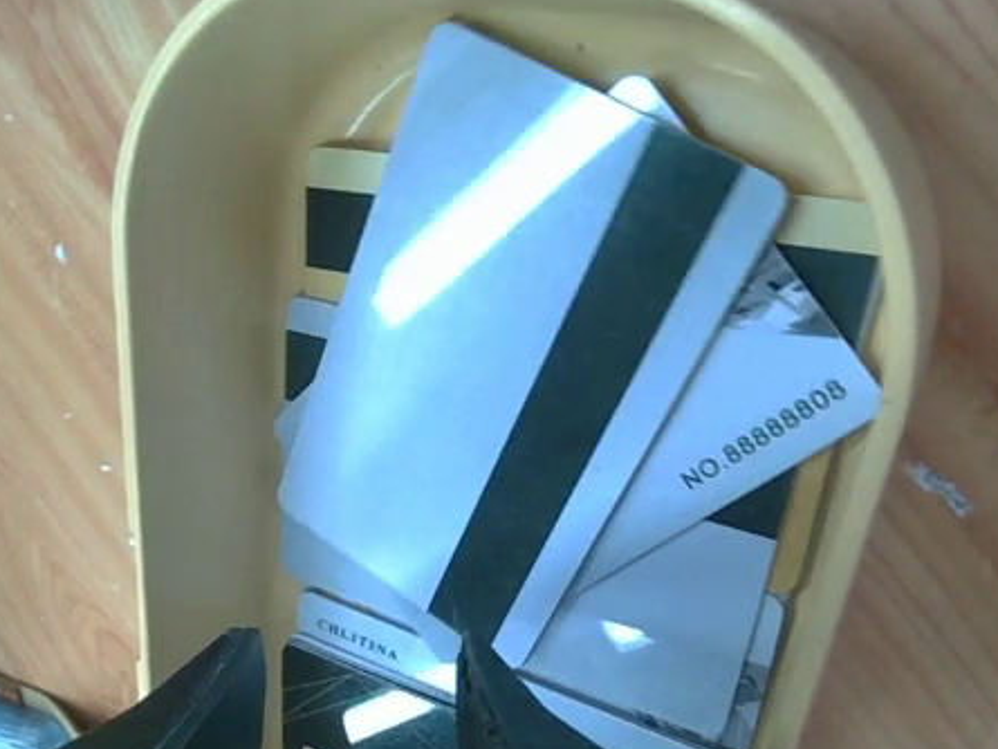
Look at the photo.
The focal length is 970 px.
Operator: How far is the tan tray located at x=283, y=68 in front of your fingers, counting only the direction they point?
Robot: around 5.3 cm
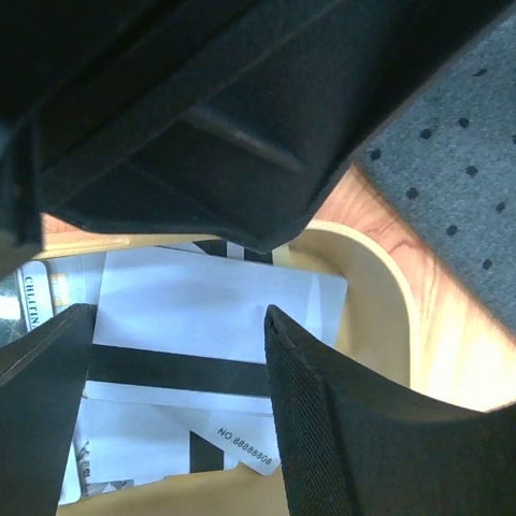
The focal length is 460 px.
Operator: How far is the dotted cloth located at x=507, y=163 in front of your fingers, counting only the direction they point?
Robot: around 5.4 cm
